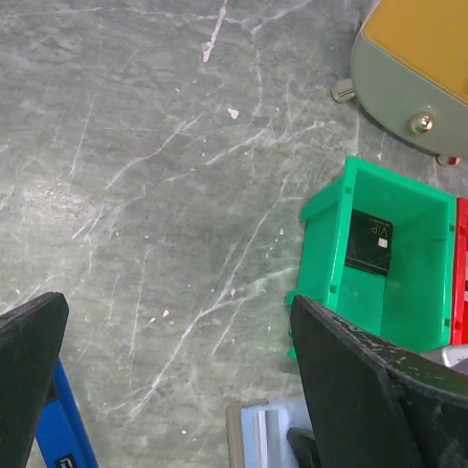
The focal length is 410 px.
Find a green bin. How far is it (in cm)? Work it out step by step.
Pixel: (420, 267)
Edge pixels: (306, 225), (451, 278)
Size in pixels = sqrt((451 - 306)^2 + (278 - 225)^2) = 154 px
Physical size ≈ 13.6 cm
Depth = focal length * physical size / size in pixels = 410 * 13.6 / 154 = 36.2 cm
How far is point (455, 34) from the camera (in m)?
0.338
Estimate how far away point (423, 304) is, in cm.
37.4
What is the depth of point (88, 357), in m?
0.344
